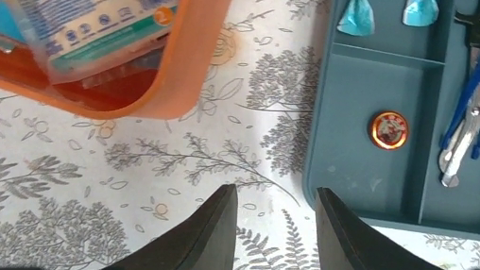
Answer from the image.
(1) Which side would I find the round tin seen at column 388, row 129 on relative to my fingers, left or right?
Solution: Right for the round tin seen at column 388, row 129.
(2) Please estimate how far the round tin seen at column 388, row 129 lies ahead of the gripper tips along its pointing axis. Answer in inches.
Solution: About 4.0 in along the axis.
